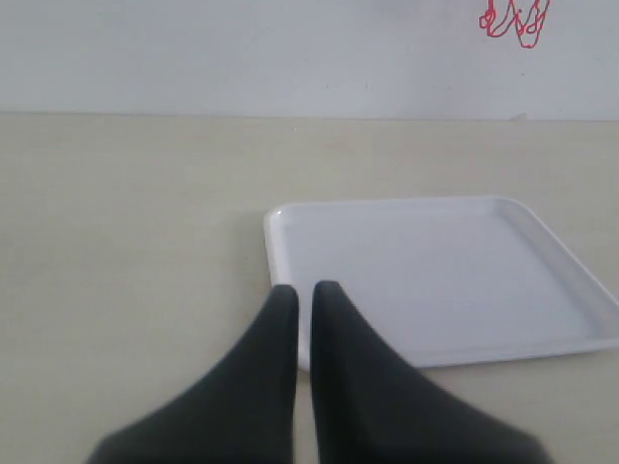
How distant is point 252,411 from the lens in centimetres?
6.5

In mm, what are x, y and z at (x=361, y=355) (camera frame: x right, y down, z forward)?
(9, 20, 84)

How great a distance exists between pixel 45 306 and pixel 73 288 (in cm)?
2.4

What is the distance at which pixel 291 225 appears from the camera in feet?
1.546

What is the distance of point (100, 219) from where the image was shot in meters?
0.470

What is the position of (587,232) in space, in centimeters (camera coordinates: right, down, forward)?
(27.1, 0.0, 49.5)

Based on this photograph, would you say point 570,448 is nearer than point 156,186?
Yes

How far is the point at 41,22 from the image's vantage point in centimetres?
58.7

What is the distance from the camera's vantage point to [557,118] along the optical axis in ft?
2.367

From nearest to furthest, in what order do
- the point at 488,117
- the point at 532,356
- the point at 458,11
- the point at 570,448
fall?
the point at 570,448 → the point at 532,356 → the point at 458,11 → the point at 488,117

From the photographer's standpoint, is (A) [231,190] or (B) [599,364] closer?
(B) [599,364]

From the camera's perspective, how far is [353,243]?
0.456 meters

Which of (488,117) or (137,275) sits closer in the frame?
(137,275)

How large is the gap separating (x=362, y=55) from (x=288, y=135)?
141mm

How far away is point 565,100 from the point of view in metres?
0.705

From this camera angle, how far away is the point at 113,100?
651mm

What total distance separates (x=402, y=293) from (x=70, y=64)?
0.503 m

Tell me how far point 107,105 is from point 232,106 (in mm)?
163

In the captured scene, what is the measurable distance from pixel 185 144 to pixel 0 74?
25.5 cm

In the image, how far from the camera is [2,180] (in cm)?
51.5

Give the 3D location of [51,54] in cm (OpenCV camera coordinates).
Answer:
(-31.9, -22.0, 61.0)

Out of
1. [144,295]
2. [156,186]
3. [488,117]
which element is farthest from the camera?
[488,117]

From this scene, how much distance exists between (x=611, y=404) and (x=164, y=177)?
1.451 ft
